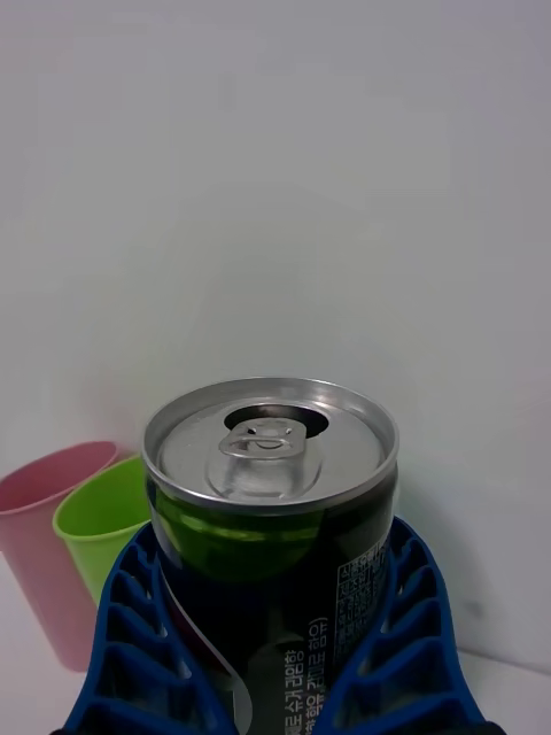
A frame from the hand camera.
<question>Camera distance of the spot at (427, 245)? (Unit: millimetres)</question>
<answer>323 millimetres.</answer>
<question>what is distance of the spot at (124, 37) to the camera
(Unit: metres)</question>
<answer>0.408 metres.</answer>
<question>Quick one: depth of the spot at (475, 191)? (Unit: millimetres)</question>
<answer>297 millimetres.</answer>
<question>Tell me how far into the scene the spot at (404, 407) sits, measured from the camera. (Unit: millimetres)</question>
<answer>373 millimetres.</answer>
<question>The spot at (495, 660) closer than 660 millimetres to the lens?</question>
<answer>Yes.</answer>
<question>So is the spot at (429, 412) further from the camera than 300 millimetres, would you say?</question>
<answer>Yes.</answer>
